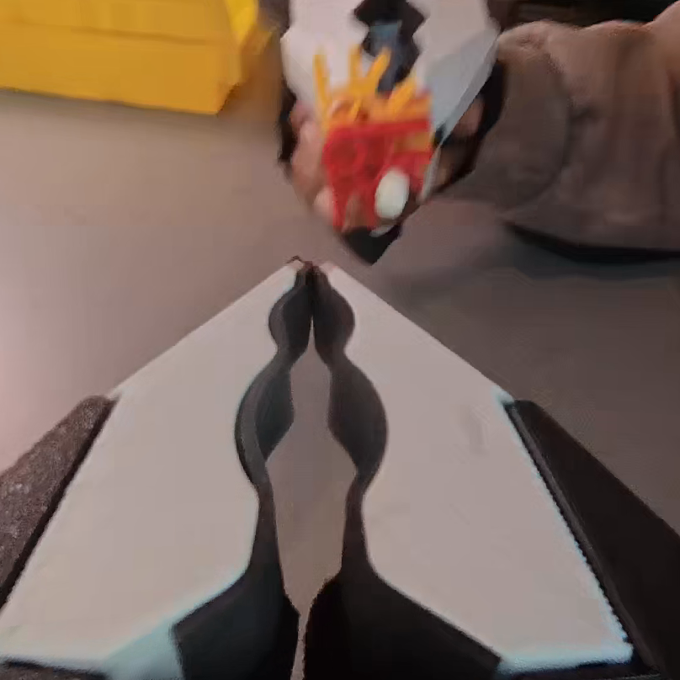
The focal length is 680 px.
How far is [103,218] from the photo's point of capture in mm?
362

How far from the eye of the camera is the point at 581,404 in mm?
294

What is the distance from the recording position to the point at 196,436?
90 mm

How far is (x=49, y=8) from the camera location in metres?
0.42

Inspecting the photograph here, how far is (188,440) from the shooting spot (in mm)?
89

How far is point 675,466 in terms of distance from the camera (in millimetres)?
272

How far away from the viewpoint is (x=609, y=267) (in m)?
0.37

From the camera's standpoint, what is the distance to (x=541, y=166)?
344 mm
